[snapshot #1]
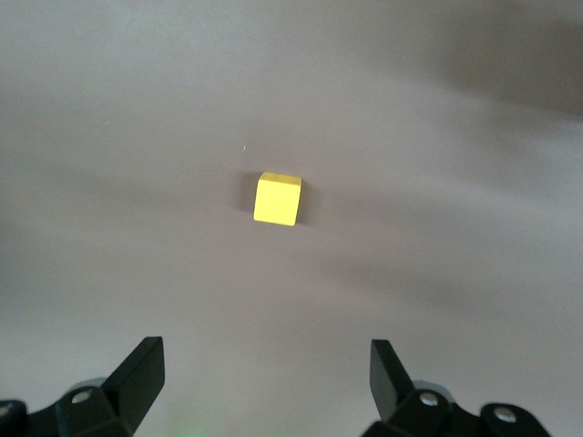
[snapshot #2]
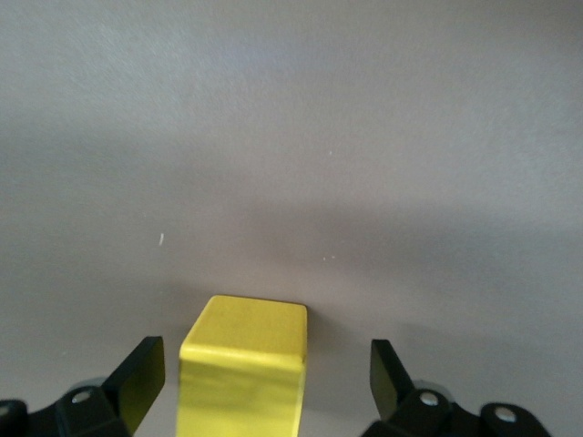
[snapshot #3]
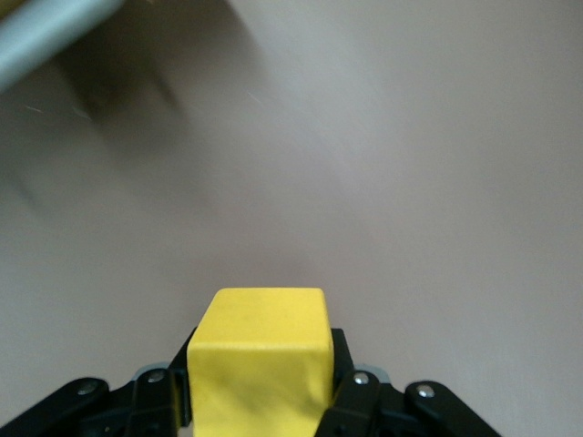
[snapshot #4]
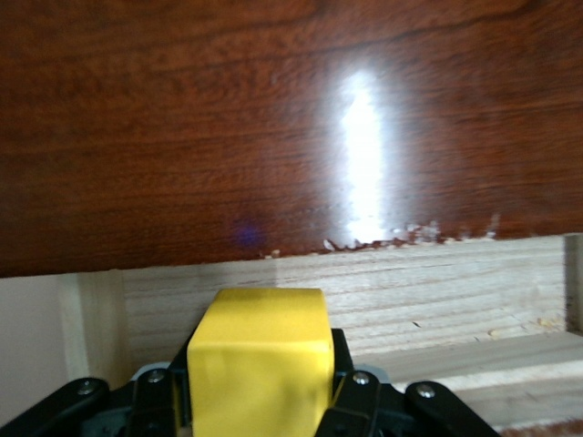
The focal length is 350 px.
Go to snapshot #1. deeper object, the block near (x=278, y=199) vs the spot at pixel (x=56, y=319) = spot at pixel (x=56, y=319)
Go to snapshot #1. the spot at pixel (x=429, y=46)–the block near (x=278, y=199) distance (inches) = 9.6
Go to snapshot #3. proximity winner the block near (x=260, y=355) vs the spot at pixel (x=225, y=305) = block near (x=260, y=355)
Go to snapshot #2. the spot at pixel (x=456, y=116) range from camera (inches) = 6.3
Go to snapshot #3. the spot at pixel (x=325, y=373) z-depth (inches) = 4.6
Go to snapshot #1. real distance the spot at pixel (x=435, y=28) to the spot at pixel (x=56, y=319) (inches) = 25.7
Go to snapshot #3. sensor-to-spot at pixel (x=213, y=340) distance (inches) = 4.7
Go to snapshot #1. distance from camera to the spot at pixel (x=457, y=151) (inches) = 17.0
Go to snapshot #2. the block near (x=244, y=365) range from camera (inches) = 5.3
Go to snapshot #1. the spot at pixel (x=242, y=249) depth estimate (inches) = 19.1
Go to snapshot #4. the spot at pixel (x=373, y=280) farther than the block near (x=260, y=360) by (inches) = 4.5
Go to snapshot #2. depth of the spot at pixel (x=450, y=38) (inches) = 6.0
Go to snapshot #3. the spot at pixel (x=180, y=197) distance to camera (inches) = 13.0
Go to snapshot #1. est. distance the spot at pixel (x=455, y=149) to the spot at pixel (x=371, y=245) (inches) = 6.3
